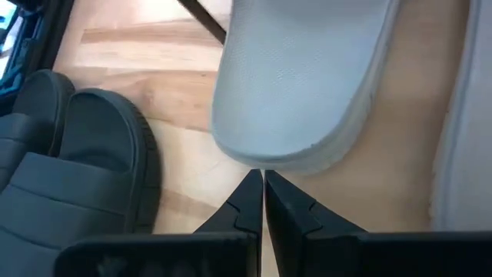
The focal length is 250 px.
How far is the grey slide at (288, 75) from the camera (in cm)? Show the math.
Real size ≈ 7.8 cm
Edges: (221, 62), (375, 93)
Size in pixels = √((375 − 221)² + (93 − 62)²) = 157 px
Depth = focal length × real size / size in pixels = 250 × 7.8 / 157 = 12.4 cm
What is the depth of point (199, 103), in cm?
17.9
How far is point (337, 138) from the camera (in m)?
0.112
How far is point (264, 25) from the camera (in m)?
0.132
